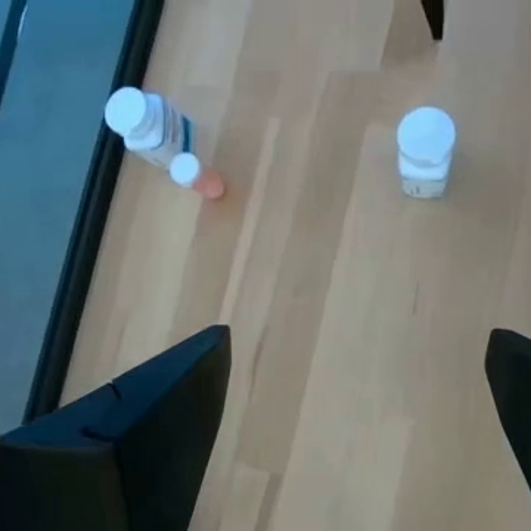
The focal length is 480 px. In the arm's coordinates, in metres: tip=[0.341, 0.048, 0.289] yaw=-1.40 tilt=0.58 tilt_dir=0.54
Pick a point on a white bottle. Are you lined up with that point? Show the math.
White bottle: pixel (425, 127)
Spot straight below the gripper: (414, 360)
Offset right in the picture: about 0.018 m
Offset up in the picture: about 0.157 m
Picture right, in the arm's axes = (cos(yaw), sin(yaw)) = (cos(-1.40), sin(-1.40)) = (0.170, -0.985)
Picture up, in the arm's axes = (-sin(yaw), cos(yaw)) = (0.985, 0.170)
Move = offset right * picture right + offset up * picture up = 0.018 * (0.170, -0.985) + 0.157 * (0.985, 0.170) = (0.158, 0.009) m
New position = tip + move = (0.341, 0.048) + (0.158, 0.009) = (0.499, 0.057) m
Distance to move = sqrt(0.158^2 + 0.009^2) = 0.158 m
Lined up (within 0.02 m)? 0.158 >= 0.02, so no
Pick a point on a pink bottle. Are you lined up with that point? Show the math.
Pink bottle: pixel (196, 177)
Spot straight below the gripper: (414, 360)
Offset right in the picture: about -0.168 m
Offset up in the picture: about 0.149 m
Picture right, in the arm's axes = (cos(yaw), sin(yaw)) = (cos(-1.40), sin(-1.40)) = (0.170, -0.985)
Picture up, in the arm's axes = (-sin(yaw), cos(yaw)) = (0.985, 0.170)
Move = offset right * picture right + offset up * picture up = -0.168 * (0.170, -0.985) + 0.149 * (0.985, 0.170) = (0.118, 0.191) m
New position = tip + move = (0.341, 0.048) + (0.118, 0.191) = (0.459, 0.239) m
Distance to move = sqrt(0.118^2 + 0.191^2) = 0.225 m
Lined up (within 0.02 m)? 0.225 >= 0.02, so no
